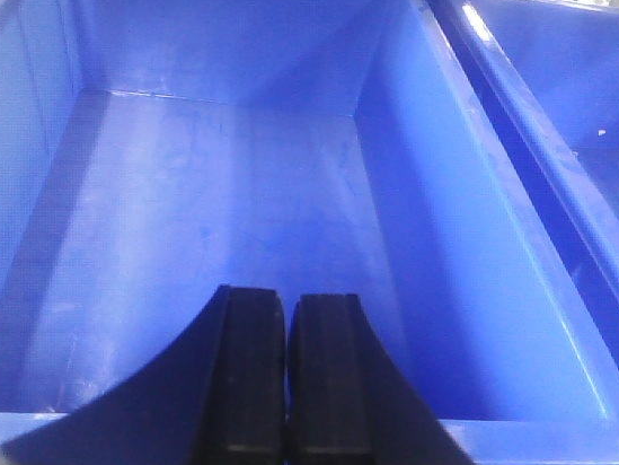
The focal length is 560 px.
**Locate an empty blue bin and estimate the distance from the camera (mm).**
column 267, row 191, 542 millimetres

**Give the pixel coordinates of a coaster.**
I can't see the coaster here.

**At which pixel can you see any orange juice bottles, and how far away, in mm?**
I can't see the orange juice bottles here.

